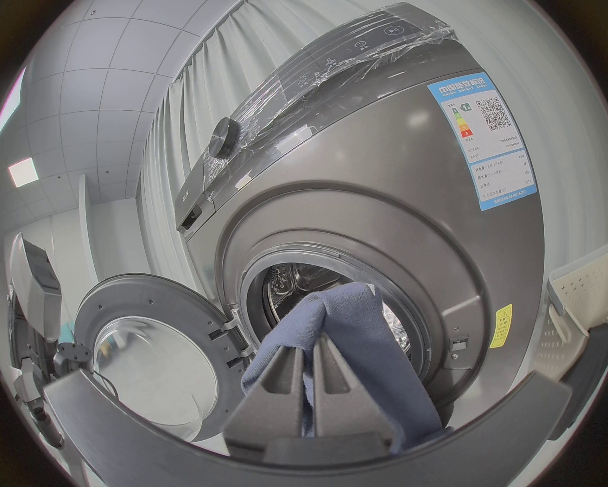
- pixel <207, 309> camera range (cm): 30
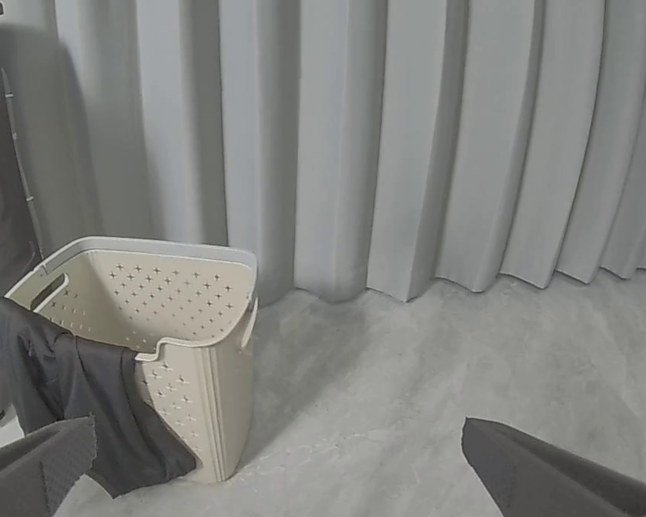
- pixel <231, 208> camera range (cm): 101
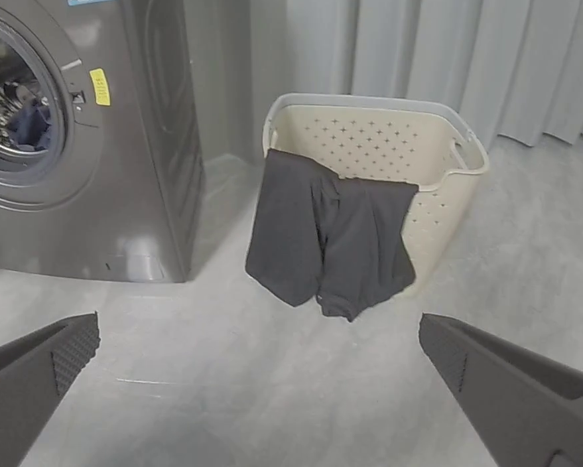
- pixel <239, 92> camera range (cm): 93
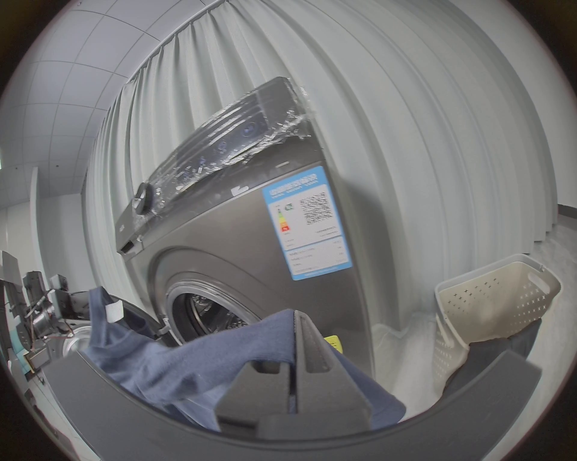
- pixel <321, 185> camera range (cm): 15
